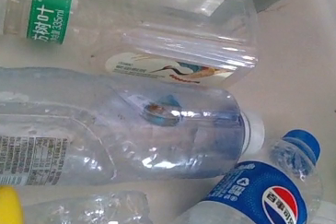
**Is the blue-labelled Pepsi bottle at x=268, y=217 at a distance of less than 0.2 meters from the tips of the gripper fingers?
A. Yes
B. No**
A

